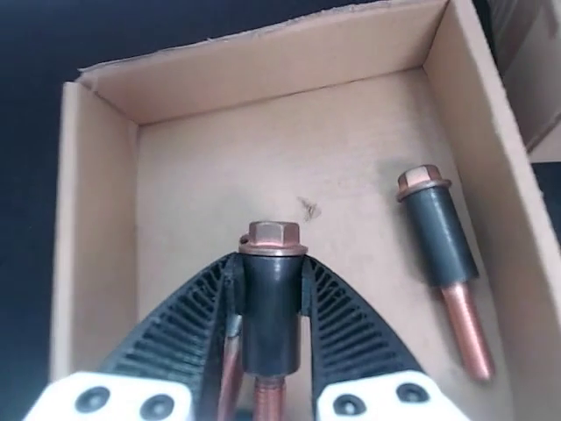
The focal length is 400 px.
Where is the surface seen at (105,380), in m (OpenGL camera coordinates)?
(-0.034, -0.034, -0.078)

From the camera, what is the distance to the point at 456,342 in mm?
143

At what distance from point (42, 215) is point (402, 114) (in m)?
0.175

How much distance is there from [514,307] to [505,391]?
31 mm

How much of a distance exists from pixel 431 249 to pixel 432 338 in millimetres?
33

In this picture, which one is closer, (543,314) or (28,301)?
(543,314)

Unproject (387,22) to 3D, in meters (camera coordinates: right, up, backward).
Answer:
(0.040, 0.067, -0.148)

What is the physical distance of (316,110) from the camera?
0.177 metres

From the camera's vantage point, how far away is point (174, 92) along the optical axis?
168 millimetres

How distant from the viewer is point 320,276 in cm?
12.3

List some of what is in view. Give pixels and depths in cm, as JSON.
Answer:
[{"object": "sleeved bolt", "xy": [271, 307], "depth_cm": 12.4}, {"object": "cardboard box", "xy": [97, 218], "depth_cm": 14.9}]

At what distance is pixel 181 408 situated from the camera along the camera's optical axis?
0.073 metres

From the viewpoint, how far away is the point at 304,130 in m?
0.176

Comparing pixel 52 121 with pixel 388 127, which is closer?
pixel 388 127

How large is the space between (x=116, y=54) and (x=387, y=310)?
0.597 ft

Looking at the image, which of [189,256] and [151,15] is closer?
[189,256]

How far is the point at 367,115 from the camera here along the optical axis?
0.172 m

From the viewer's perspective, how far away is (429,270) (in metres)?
0.146
